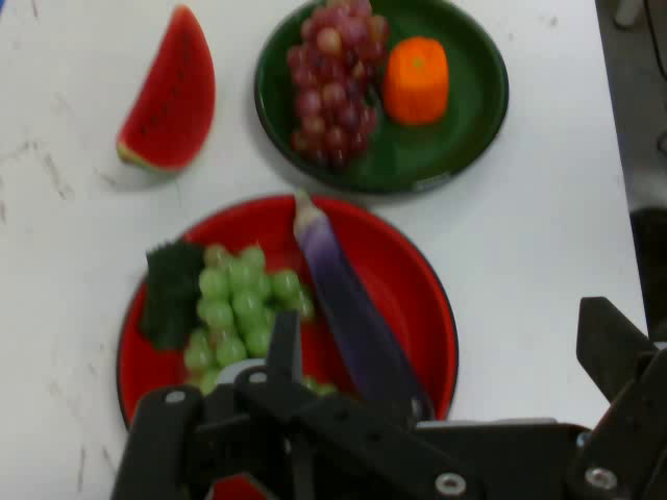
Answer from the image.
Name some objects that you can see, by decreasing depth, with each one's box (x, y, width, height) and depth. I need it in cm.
green plate: [255, 0, 254, 193]; 55.1 cm
orange pumpkin: [382, 36, 67, 89]; 52.8 cm
red grape bunch: [287, 0, 102, 169]; 51.9 cm
watermelon slice: [117, 5, 99, 168]; 51.0 cm
red plate: [117, 196, 341, 228]; 48.9 cm
purple eggplant: [294, 193, 140, 234]; 42.9 cm

